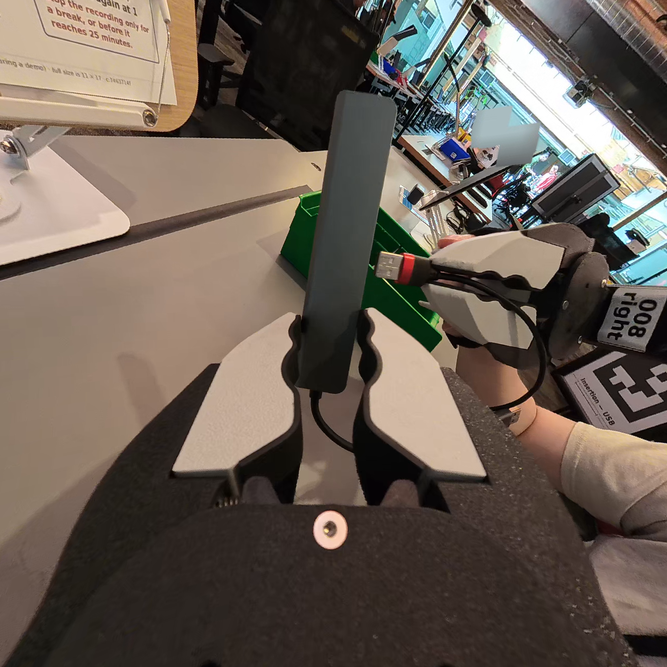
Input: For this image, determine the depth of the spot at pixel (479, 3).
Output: About 426.1 cm
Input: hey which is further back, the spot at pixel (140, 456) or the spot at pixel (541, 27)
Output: The spot at pixel (541, 27)
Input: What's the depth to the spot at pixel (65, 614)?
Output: About 4.3 cm
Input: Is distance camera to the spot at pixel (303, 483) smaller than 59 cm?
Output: Yes
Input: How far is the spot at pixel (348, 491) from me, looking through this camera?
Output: About 29.8 cm
